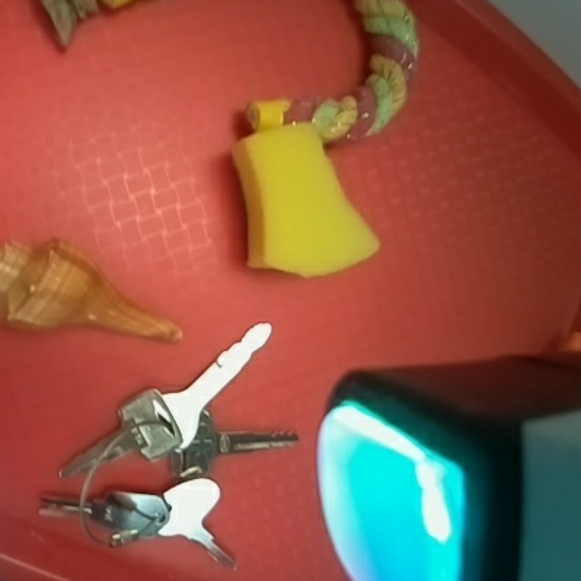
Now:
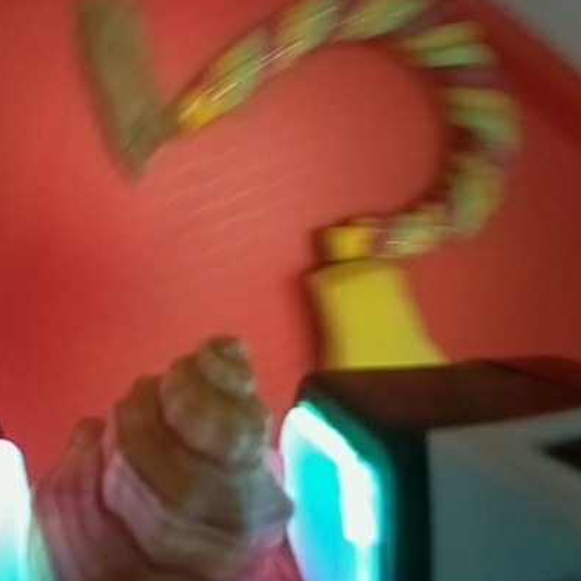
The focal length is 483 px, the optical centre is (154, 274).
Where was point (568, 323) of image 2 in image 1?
[495, 244]
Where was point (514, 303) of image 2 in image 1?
[440, 216]
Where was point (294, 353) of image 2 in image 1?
[227, 246]
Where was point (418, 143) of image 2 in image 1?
[340, 49]
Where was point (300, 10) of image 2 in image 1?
out of view
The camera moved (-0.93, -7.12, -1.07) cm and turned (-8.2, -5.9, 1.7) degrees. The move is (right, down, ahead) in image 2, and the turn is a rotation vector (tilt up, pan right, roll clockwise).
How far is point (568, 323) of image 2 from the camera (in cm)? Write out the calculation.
Match in image 1: (495, 244)
Lens distortion: too large to triangulate
Depth ≈ 20.5 cm
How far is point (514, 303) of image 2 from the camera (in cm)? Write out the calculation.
Match in image 1: (440, 216)
Lens distortion: too large to triangulate
Depth ≈ 20.0 cm
